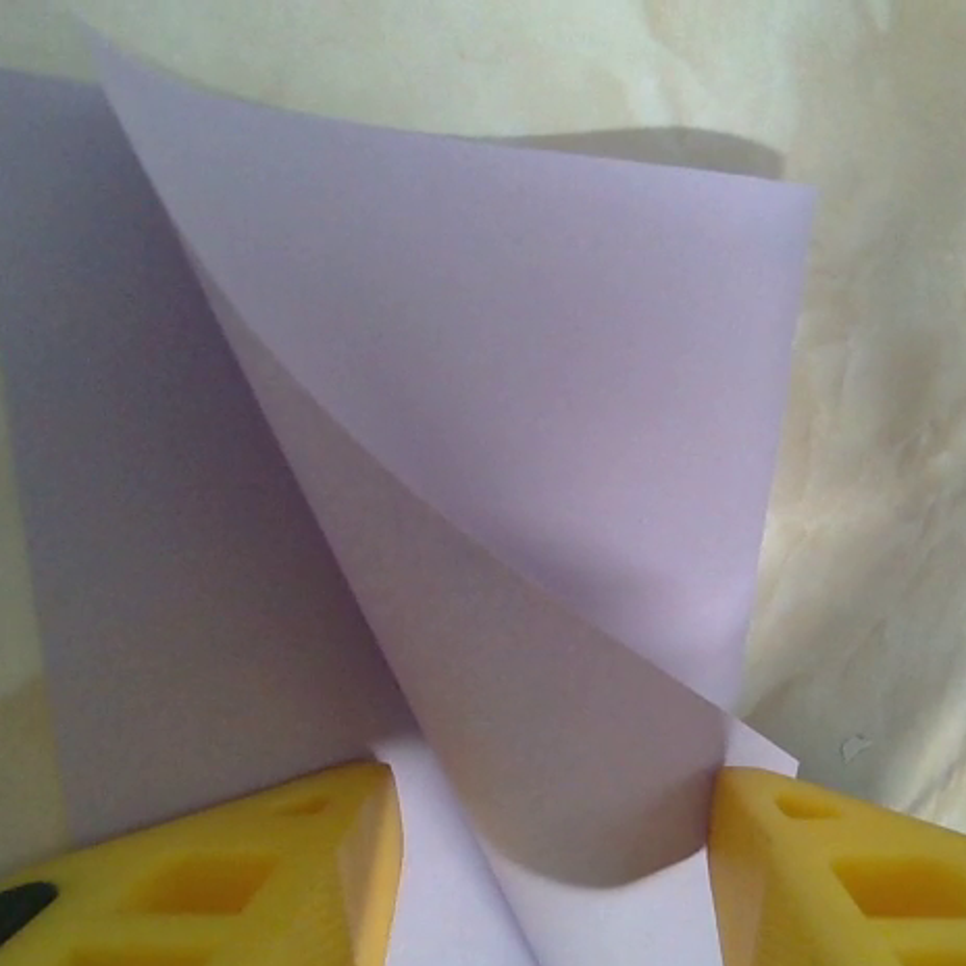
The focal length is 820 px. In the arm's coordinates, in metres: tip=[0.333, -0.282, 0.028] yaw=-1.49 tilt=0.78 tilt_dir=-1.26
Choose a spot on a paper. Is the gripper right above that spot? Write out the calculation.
Paper: pixel (513, 354)
Spot straight below the gripper: (551, 805)
Error right in the image ≈ 0.004 m
Error up in the image ≈ 0.050 m
Image right, in the arm's axes = (cos(yaw), sin(yaw)) = (cos(-1.49), sin(-1.49)) = (0.081, -0.997)
Image up, in the arm's axes = (-sin(yaw), cos(yaw)) = (0.997, 0.081)
Move = error right × image right + error up × image up = 0.004 × (0.081, -0.997) + 0.050 × (0.997, 0.081) = (0.050, 0.000) m
Target = tip + move = (0.333, -0.282) + (0.050, 0.000) = (0.383, -0.282) m
Distance to move = √(0.050² + 0.000²) = 0.050 m
Lined up (within 0.02 m)? 0.050 ≥ 0.02, so no
